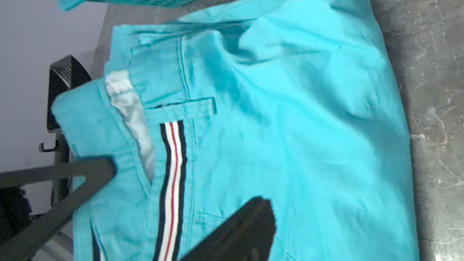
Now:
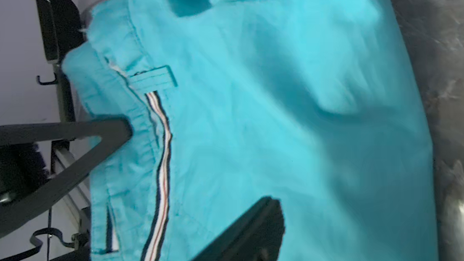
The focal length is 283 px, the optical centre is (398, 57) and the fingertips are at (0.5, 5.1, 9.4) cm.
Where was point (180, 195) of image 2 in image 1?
[200, 205]
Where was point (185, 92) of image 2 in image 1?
[226, 118]
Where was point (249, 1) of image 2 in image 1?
[301, 54]
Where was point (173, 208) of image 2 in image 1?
[190, 219]
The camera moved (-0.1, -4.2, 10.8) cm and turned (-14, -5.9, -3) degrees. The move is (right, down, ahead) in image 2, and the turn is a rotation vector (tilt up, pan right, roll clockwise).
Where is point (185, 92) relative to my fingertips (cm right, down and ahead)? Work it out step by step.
In image 1: (226, 118)
Lens distortion: small
Corrected for the turn = (226, 118) rotated by (14, 5.9, 3) degrees = (265, 39)
Disparity in x = 265 - 185 = 80 px
Pixels from centre = 265 - 398 = -133 px
Depth = (focal length * move right - pixels from centre * move ahead) / disparity = (283 * (-0.1) - (-133) * 10.8) / 80 = (-28.3 - (-1436.4)) / 80 = 1408.1 / 80 = 17.6 cm
Right of the camera ~ -13.3 cm
Down from the camera ~ 2.0 cm
Offset = (right, down, depth) - fingertips = (-13.3, 2.0, 17.6) - (0.5, 5.1, 9.4) = (-13.8, -3.1, 8.2) cm
Would the fingertips close on that exact spot? no
